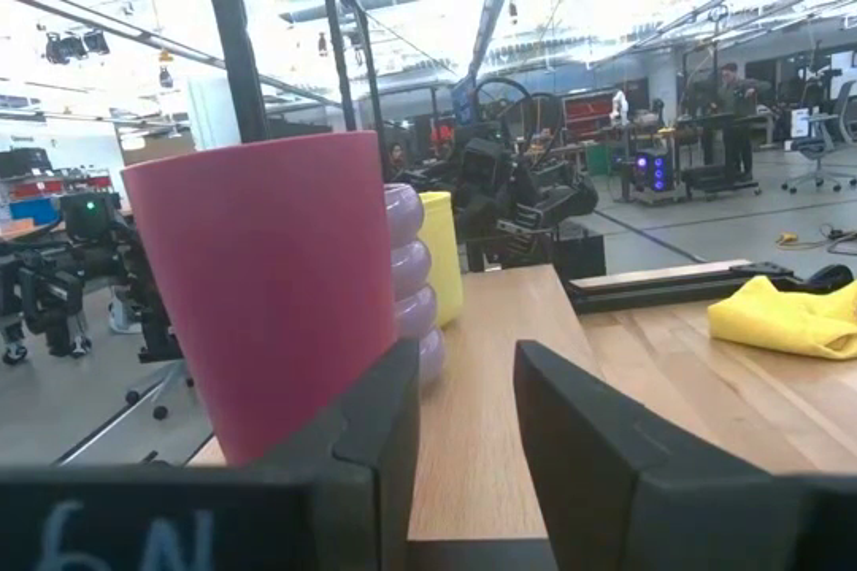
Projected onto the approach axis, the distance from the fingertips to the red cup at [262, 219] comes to 4.8 centimetres.
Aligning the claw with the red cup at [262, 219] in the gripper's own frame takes 5.2 centimetres left and 2.2 centimetres up.
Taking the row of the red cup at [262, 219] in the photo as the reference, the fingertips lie below it.
